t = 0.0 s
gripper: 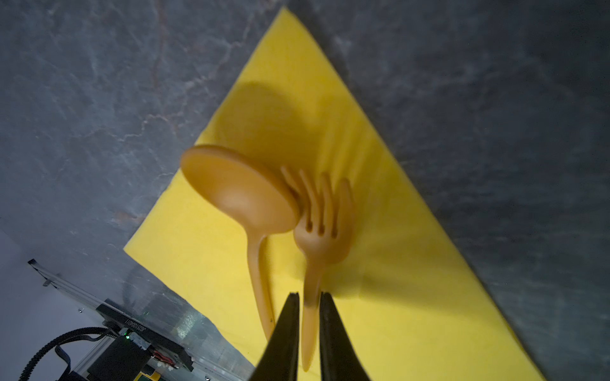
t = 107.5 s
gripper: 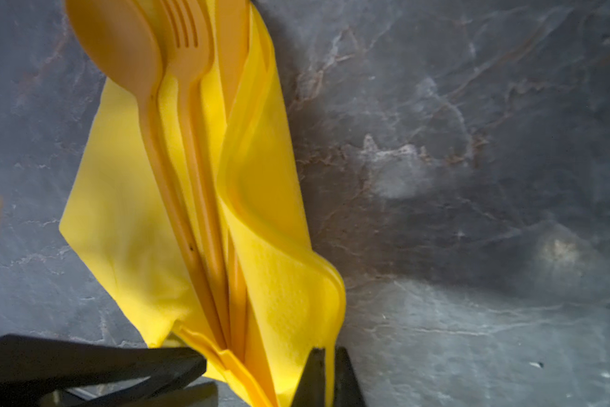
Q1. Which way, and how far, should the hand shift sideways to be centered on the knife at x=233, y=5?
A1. Something like 3.1 centimeters left.

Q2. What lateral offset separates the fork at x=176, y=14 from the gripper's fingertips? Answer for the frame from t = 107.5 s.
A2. About 5.6 centimeters left, I think.

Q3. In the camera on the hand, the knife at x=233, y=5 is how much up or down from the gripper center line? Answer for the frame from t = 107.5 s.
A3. Around 9.1 centimeters up, I think.

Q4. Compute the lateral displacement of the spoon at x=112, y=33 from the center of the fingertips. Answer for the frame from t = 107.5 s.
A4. Around 8.7 centimeters left.

